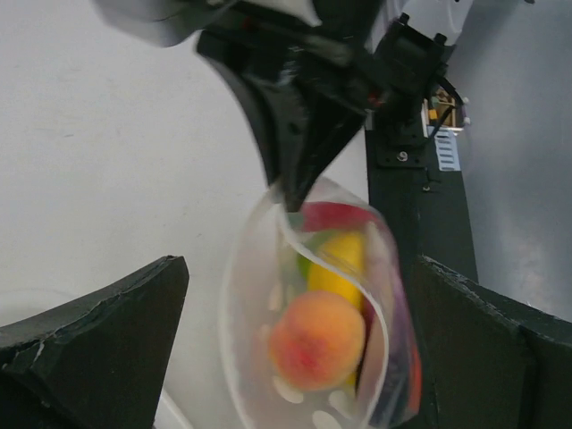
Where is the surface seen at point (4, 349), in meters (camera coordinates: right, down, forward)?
(-0.046, 0.022, 0.064)

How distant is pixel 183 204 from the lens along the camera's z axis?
19.79 inches

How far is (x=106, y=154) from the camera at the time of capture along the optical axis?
531 millimetres

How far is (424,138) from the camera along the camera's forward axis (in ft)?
1.768

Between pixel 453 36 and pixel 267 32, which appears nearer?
pixel 267 32

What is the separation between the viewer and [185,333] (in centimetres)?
44.0

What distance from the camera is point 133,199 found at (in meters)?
0.505

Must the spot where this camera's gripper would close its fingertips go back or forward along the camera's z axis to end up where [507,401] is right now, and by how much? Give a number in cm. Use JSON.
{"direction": "back", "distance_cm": 7.1}

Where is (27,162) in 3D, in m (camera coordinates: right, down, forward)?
(-0.345, -0.069, 0.526)

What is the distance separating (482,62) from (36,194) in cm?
67.7

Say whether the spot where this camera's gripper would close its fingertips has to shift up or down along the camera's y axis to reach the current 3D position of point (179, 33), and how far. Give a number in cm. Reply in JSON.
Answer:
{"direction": "up", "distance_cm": 8.4}

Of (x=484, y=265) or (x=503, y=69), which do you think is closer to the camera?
(x=484, y=265)

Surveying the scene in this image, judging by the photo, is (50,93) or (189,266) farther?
(50,93)

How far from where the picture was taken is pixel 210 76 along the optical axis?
23.08 inches

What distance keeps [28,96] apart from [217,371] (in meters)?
0.473

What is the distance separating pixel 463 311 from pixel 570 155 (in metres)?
0.581

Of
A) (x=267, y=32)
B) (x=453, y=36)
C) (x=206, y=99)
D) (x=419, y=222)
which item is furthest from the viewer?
(x=206, y=99)

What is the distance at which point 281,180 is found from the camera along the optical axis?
247mm

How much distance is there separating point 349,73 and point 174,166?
0.378 m

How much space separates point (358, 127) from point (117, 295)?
7.28 inches

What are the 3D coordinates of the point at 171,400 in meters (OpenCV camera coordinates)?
(-0.119, 0.193, 0.400)

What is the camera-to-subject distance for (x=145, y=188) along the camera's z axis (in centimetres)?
51.1

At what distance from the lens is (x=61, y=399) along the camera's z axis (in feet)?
0.245

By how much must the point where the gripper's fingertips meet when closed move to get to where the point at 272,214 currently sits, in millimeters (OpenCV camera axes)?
(-13, -21, 122)

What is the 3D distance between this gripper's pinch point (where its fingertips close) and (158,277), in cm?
5.0

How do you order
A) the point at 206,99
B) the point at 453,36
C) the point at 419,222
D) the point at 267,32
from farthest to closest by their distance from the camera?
the point at 206,99, the point at 419,222, the point at 453,36, the point at 267,32

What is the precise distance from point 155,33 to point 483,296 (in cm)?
13.0
